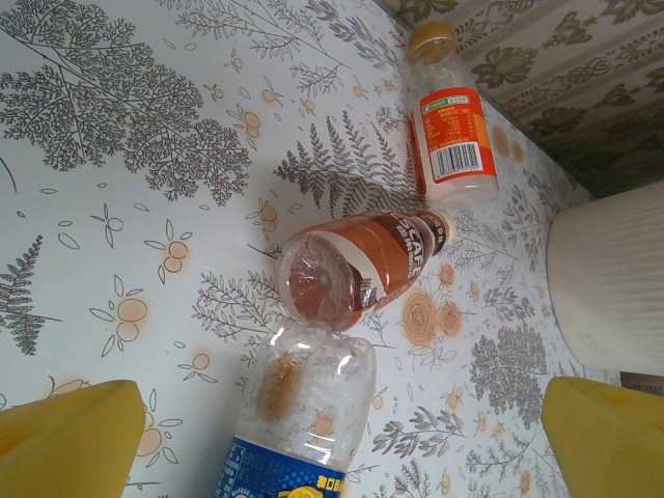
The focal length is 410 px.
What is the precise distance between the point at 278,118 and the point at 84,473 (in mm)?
231

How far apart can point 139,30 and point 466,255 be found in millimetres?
312

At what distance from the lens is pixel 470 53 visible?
1.477 feet

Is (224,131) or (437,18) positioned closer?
(224,131)

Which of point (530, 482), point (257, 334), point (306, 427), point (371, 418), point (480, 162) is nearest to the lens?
point (306, 427)

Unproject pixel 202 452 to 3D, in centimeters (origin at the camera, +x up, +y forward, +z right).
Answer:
(-10.1, 20.0, -6.6)

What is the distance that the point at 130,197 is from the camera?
0.651 feet

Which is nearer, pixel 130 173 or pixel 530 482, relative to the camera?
pixel 130 173

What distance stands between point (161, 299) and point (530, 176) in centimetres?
47.5

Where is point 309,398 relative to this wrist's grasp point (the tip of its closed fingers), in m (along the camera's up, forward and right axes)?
(-0.034, 0.090, -0.014)

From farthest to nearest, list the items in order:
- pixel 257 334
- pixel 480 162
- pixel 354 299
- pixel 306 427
pixel 480 162
pixel 257 334
pixel 354 299
pixel 306 427

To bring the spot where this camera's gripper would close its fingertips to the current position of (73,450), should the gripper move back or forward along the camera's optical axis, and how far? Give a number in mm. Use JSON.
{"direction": "back", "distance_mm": 23}

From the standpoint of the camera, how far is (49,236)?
0.174m

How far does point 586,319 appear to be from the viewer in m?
0.463

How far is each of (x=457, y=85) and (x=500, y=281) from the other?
20.4cm

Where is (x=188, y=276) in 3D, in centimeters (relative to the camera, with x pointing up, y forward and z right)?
(-1.4, 21.1, -7.7)

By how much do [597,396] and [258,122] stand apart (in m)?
0.231

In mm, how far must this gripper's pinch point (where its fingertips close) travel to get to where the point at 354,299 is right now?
107

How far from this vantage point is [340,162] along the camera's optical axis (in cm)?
29.7

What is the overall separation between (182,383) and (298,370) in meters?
0.058

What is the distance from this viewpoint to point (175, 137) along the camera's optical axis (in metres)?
0.219

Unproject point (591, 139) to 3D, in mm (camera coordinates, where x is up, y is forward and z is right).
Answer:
(160, 581, 372)

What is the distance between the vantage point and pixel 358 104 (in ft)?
1.050

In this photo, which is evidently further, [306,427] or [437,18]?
[437,18]

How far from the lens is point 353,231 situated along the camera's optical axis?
21.1 cm

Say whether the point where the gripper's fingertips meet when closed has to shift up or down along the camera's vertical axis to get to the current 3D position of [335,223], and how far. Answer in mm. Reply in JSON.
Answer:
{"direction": "up", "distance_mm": 48}

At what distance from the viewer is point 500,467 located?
363mm
